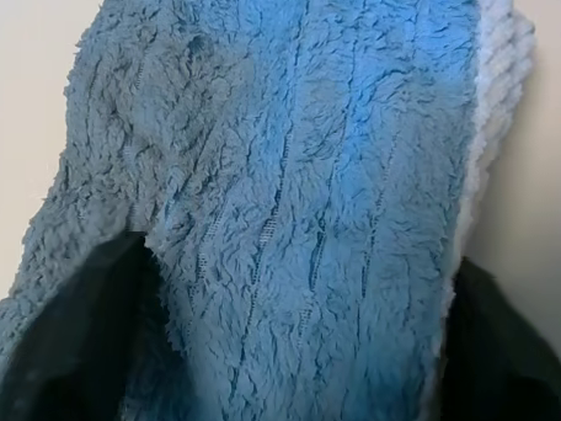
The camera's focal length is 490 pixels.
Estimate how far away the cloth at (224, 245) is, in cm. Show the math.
Real span ~ 9.7 cm
Edges: (48, 194), (447, 310)
Span in pixels = sqrt((447 - 48)**2 + (310 - 194)**2) = 416 px
Distance from the camera = focal length * real span / span in pixels = 490 * 9.7 / 416 = 11.4 cm
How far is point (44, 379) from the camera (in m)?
0.073
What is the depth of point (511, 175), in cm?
12.1
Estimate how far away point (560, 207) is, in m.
0.117
